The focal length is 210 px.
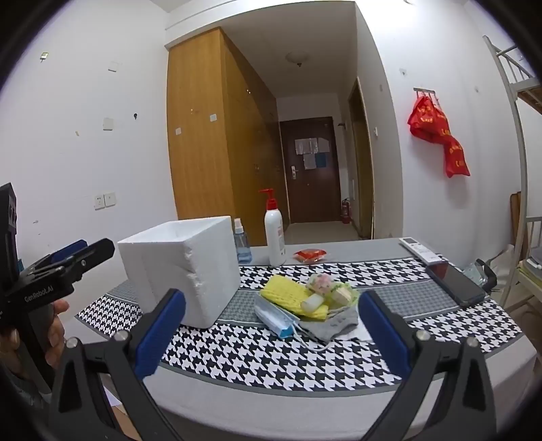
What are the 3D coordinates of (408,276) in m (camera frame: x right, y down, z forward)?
(0.303, 0.101, 0.380)

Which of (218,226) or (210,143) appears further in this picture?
(210,143)

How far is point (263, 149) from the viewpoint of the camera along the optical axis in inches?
99.74

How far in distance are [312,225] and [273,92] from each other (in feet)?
8.631

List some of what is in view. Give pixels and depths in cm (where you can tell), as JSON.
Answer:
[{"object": "red packet", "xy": [310, 254], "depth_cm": 53.1}, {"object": "remote", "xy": [420, 249], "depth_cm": 44.9}, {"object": "dark phone", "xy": [456, 283]}, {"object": "yellow knitted cloth", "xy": [291, 297], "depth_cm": 32.3}, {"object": "small pastel plush toy", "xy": [327, 288], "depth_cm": 32.1}, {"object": "grey sock", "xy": [334, 324], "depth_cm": 27.8}]

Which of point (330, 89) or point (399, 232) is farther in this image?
point (330, 89)

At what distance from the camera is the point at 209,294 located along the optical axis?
1.071 ft

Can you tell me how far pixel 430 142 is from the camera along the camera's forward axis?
101.8 centimetres

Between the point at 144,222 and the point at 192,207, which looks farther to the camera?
the point at 192,207

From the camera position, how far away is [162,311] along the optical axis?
0.084 m

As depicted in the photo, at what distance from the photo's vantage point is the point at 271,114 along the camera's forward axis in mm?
3133

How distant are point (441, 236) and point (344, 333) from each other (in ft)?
4.907

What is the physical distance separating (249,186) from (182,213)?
0.700m

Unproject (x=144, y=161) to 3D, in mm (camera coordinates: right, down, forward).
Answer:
(-987, -541, 1331)

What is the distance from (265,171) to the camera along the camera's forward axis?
102.37 inches

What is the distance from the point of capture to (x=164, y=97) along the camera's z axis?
144.4 cm

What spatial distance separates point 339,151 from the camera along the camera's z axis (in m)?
3.584

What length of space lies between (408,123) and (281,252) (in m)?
1.244
